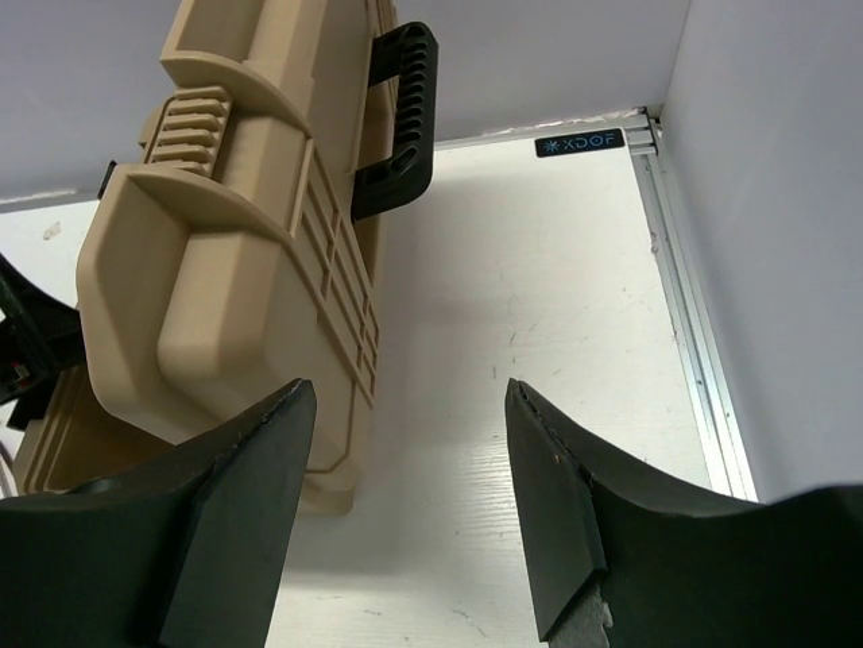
**Question:** Fingertips to the black handle at (394, 181), what's the distance in m?
**Answer:** 0.150 m.

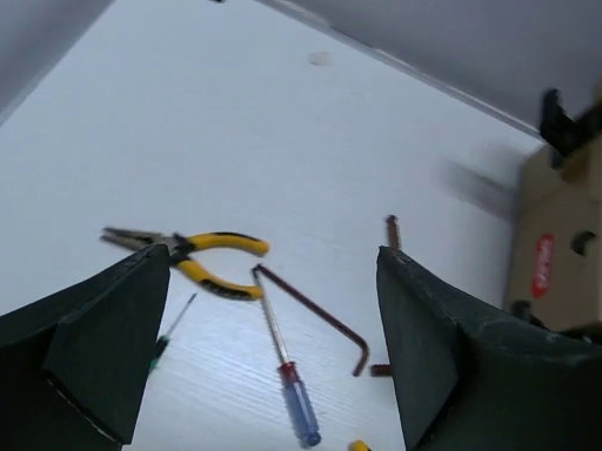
**Question:** Fingertips to the blue-handled screwdriver at (294, 392), what's the distance in m?
**Answer:** 0.312 m.

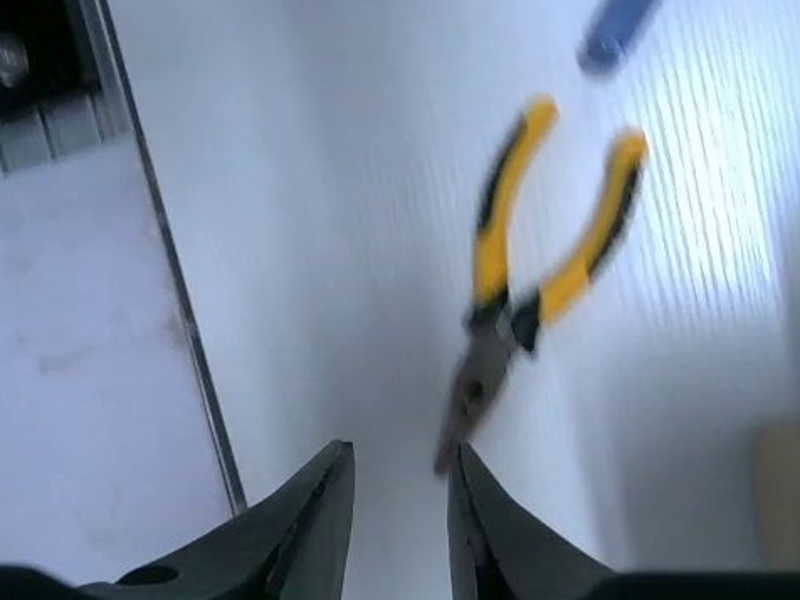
**Question:** Fingertips to the pliers at (503, 330), what's the distance in m?
**Answer:** 0.144 m.

